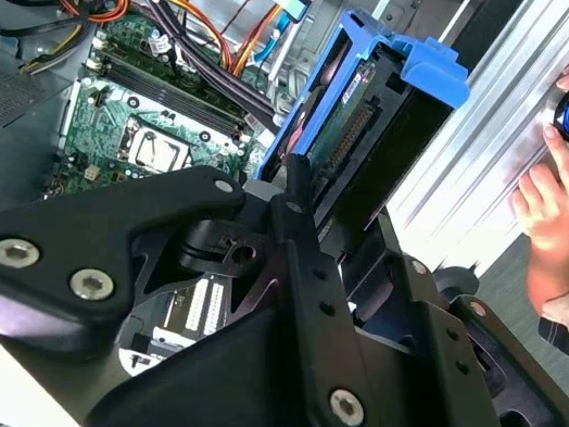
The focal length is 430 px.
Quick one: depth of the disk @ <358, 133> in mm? 130
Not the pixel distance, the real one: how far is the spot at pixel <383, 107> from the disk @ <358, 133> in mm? 11
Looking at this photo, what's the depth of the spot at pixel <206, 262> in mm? 109
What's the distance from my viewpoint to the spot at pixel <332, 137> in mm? 138
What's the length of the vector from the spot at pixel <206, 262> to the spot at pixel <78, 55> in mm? 381
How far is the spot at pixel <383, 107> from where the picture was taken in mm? 125
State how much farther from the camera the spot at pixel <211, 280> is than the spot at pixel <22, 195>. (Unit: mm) 112
